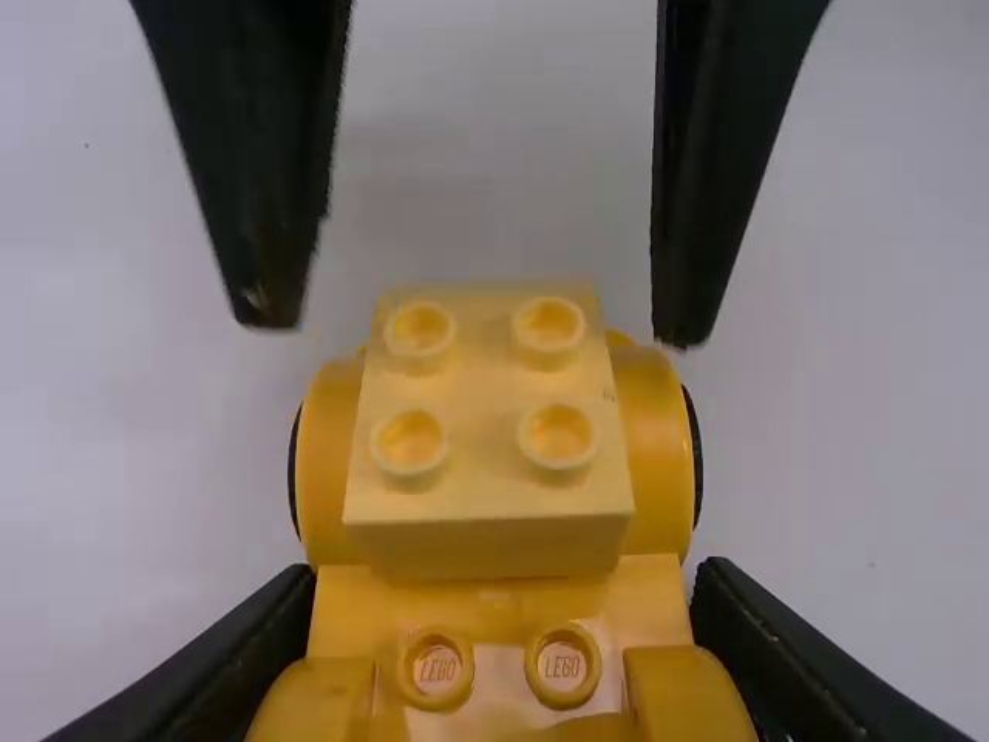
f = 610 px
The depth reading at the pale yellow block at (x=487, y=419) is 75 mm.
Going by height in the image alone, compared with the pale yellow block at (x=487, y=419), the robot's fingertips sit lower.
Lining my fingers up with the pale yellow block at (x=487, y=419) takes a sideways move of 3 mm to the left.
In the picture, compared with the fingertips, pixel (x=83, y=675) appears lower.
